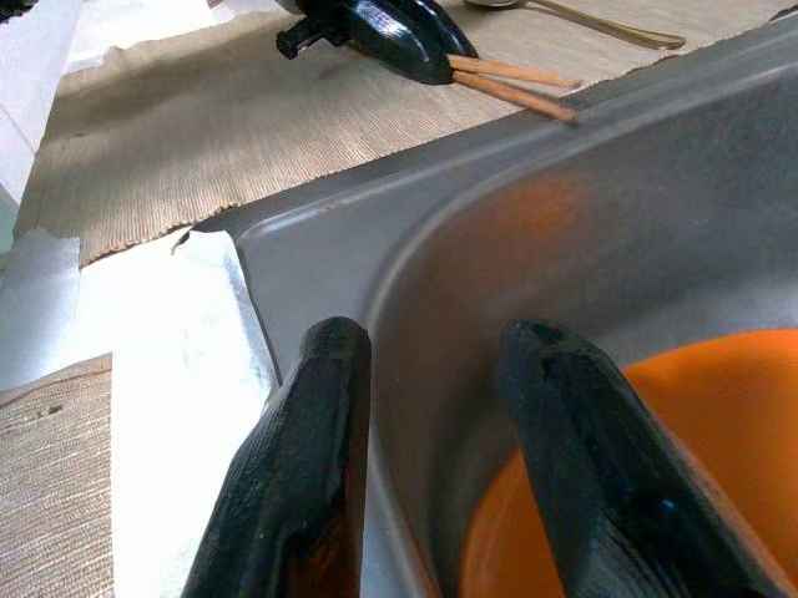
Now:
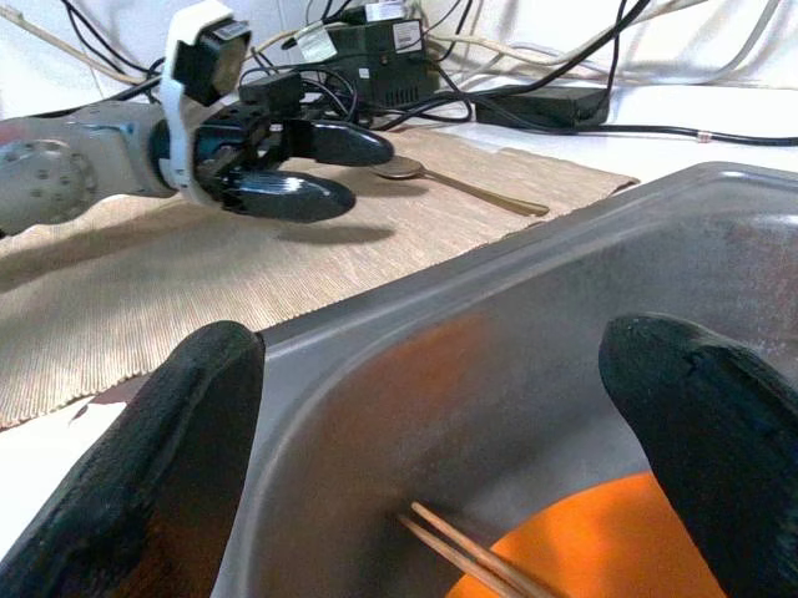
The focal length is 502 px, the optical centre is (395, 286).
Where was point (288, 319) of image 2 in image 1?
[385, 155]
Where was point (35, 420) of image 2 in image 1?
[140, 246]
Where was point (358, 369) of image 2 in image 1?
[463, 210]
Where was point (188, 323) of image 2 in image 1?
[279, 160]
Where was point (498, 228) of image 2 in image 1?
[621, 63]
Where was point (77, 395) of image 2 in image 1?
[177, 224]
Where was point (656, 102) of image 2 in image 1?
out of view
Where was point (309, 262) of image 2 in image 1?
[403, 99]
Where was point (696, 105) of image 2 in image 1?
out of view
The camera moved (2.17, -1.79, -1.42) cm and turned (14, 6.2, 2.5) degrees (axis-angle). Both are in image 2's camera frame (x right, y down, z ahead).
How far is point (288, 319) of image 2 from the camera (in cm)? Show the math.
Match in image 1: (385, 155)
Lens distortion: small
With the camera's turn undone = (385, 155) rotated by (-14, -6.2, -2.5) degrees = (328, 282)
Shift in x = 328 - 288 = 40 px
Pixels from centre = 328 - 395 = -67 px
Depth = (focal length × move right - pixels from centre × move ahead) / shift = (502 × 2.17 - (-67) × (-1.42)) / 40 = (1089.34 - 95.14) / 40 = 994.2 / 40 = 24.9 cm
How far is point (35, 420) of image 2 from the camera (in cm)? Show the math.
Match in image 1: (140, 246)
Lens distortion: small
With the camera's turn undone = (140, 246) rotated by (-14, -6.2, -2.5) degrees = (64, 384)
Shift in y = 384 - 420 = -36 px
Pixels from centre = 384 - 286 = 98 px
Depth = (focal length × move down - pixels from centre × move ahead) / shift = (502 × (-1.79) - 98 × (-1.42)) / (-36) = (-898.58 - (-139.16)) / (-36) = -759.42 / (-36) = 21.1 cm
